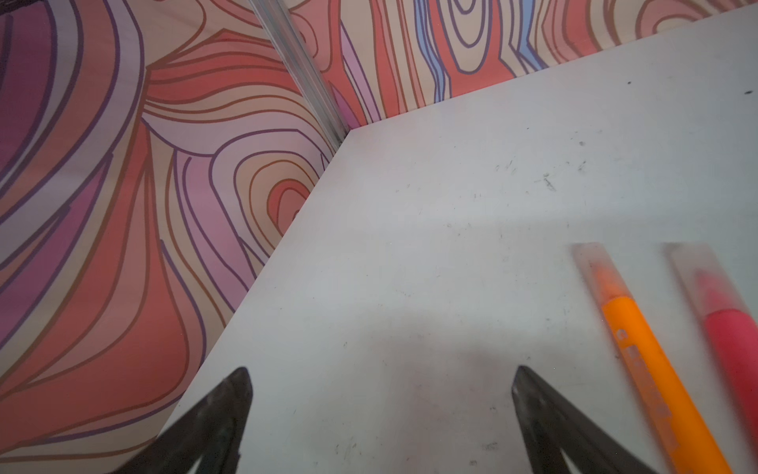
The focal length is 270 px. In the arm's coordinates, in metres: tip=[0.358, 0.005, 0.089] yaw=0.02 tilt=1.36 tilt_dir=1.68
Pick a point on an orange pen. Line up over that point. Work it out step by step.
Orange pen: at (691, 446)
Going straight down, the gripper lands at: (435, 443)
Gap right in the picture ~ 0.101 m
Gap up in the picture ~ -0.013 m
Picture right, in the arm's axes = (cos(yaw), sin(yaw)) = (cos(0.02), sin(0.02)) = (1.000, 0.020)
Picture up, in the arm's axes = (-sin(yaw), cos(yaw)) = (-0.020, 1.000)
Move = gap right * picture right + gap up * picture up = 0.101 * (1.000, 0.020) + (-0.013) * (-0.020, 1.000) = (0.101, -0.011) m
New position = tip + move = (0.358, 0.005) + (0.101, -0.011) = (0.459, -0.006) m
Distance to move = sqrt(0.101**2 + (-0.011)**2) = 0.102 m
Lined up before the move (within 0.02 m)? 0.102 >= 0.02, so no
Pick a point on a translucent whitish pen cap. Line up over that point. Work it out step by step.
Translucent whitish pen cap: at (596, 265)
Going straight down, the gripper lands at: (435, 443)
Gap right in the picture ~ 0.112 m
Gap up in the picture ~ 0.066 m
Picture right, in the arm's axes = (cos(yaw), sin(yaw)) = (cos(0.02), sin(0.02)) = (1.000, 0.020)
Picture up, in the arm's axes = (-sin(yaw), cos(yaw)) = (-0.020, 1.000)
Move = gap right * picture right + gap up * picture up = 0.112 * (1.000, 0.020) + 0.066 * (-0.020, 1.000) = (0.111, 0.068) m
New position = tip + move = (0.358, 0.005) + (0.111, 0.068) = (0.469, 0.073) m
Distance to move = sqrt(0.111**2 + 0.068**2) = 0.130 m
Lined up before the move (within 0.02 m)? 0.130 >= 0.02, so no
